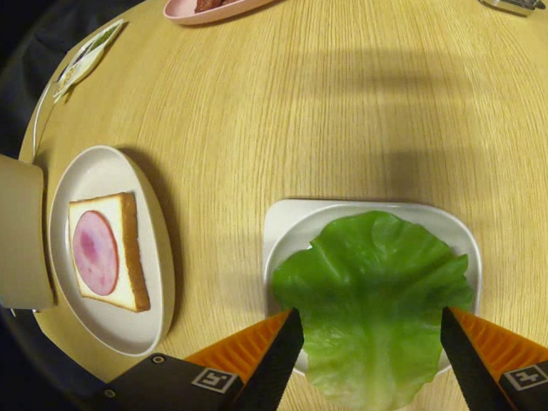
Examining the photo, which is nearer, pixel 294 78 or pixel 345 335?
pixel 345 335

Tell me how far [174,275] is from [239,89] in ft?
0.578

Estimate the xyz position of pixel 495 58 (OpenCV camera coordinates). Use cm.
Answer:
(17.9, -15.8, 14.9)

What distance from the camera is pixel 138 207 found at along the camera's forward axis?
0.688ft

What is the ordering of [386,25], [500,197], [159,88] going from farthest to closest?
[159,88] > [386,25] > [500,197]

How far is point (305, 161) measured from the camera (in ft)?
0.617

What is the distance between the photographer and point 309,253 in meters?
0.165

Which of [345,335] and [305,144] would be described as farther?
[305,144]

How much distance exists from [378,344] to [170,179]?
210 millimetres

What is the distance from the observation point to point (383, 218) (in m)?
0.149

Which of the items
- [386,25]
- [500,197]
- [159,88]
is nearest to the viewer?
[500,197]

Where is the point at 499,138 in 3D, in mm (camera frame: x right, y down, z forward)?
(158, -59, 143)

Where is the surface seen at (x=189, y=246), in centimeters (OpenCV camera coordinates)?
(-6.9, 3.6, 21.0)

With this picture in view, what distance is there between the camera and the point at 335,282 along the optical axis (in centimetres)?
15.3

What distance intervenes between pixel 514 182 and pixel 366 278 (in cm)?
13.1

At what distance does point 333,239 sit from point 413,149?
0.089 m

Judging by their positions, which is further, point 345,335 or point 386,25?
point 386,25

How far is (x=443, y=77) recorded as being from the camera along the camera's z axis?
0.164m

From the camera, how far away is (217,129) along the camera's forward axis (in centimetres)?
21.7

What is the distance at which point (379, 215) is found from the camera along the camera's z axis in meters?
0.151

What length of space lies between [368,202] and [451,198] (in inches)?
2.22

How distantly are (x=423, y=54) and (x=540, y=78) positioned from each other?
118mm

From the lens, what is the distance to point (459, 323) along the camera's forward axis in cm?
9.9
